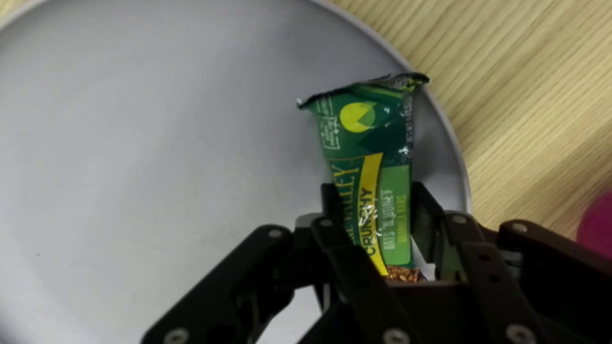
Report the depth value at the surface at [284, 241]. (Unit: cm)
Close to 11.8 cm.

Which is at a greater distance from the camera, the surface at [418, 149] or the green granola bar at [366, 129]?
Looks like the surface at [418, 149].

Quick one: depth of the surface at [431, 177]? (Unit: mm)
It's 175 mm away.

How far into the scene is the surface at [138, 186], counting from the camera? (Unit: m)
The camera is 0.177 m from the surface at [138, 186].

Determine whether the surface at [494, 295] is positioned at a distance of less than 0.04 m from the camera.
No.

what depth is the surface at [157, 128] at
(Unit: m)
It's roughly 0.167 m from the lens.

